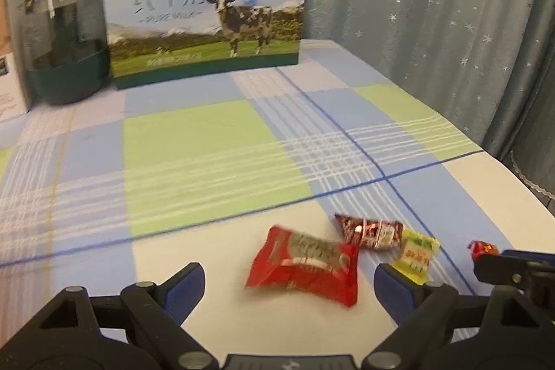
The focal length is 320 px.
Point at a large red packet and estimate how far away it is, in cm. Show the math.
Position in the image: (292, 260)
Edges: (256, 255), (357, 274)
Size in the image = √((357 − 256)² + (274 − 255)²) = 103 px
Actual size ≈ 6.4 cm
Depth = focal length × actual size ÷ size in the image = 320 × 6.4 ÷ 103 = 19.9 cm
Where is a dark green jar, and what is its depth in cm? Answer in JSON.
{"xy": [63, 33], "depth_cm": 29.8}
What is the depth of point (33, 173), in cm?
25.1
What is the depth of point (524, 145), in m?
1.03
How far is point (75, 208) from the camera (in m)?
0.23
